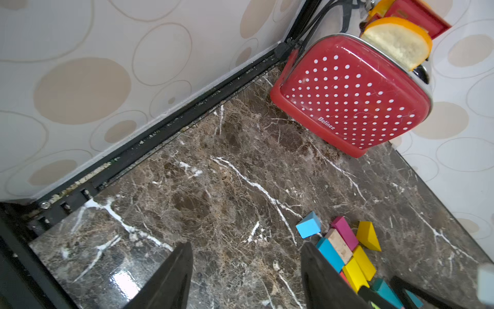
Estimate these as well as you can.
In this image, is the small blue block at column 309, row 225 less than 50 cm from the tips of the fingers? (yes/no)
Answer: yes
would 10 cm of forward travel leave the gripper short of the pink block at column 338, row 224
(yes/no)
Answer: yes
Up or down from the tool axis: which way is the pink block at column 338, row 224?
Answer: down
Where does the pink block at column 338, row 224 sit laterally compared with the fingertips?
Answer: right: 0.20 m
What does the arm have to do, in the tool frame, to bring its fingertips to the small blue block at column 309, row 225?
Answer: right: 0.13 m, down: 0.19 m, forward: 0.19 m
